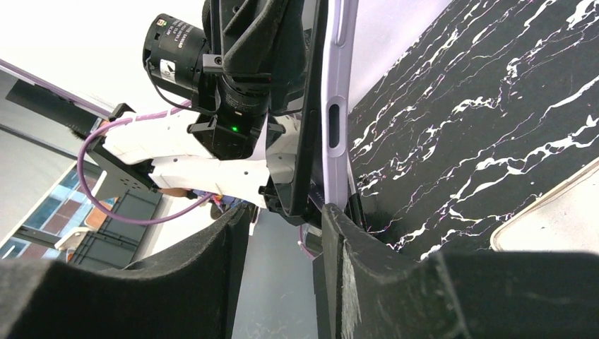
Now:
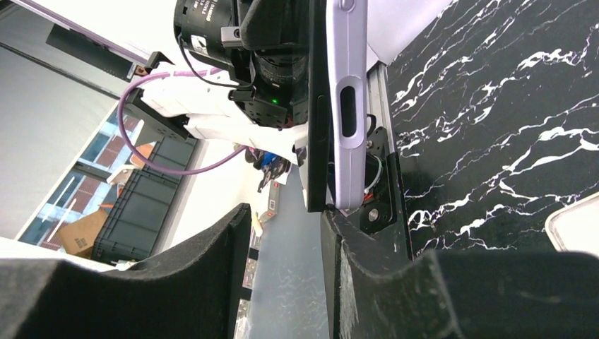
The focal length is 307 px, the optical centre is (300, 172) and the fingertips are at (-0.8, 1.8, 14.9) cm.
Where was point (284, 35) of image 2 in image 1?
[261, 66]
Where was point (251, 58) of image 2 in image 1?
[217, 87]
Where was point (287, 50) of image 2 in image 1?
[261, 79]
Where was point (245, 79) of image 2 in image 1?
[208, 107]
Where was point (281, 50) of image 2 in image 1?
[256, 79]
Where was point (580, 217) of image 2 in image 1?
[518, 230]
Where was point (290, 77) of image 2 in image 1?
[254, 106]
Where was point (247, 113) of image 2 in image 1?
[207, 146]
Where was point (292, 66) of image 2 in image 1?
[259, 96]
